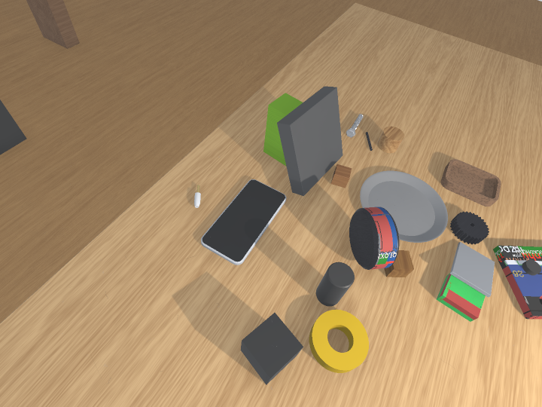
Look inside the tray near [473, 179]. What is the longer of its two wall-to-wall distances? 8.2 cm
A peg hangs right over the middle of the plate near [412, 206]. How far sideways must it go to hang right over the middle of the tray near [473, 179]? 15.5 cm
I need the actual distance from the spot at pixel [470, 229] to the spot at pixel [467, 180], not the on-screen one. 12.5 cm
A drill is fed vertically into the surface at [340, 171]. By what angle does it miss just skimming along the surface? 88°
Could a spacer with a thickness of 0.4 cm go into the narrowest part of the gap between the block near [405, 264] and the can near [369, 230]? Yes
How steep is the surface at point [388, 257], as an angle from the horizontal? 67°
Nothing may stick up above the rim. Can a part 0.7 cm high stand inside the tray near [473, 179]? Yes
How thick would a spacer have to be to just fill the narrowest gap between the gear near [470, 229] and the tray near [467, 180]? 4.6 cm
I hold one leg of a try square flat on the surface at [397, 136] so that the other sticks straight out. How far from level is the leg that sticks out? 89°
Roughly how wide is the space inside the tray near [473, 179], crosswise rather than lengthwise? 5.9 cm
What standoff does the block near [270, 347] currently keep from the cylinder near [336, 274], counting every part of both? 7.0 cm
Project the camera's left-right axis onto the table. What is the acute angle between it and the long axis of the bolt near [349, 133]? 62°
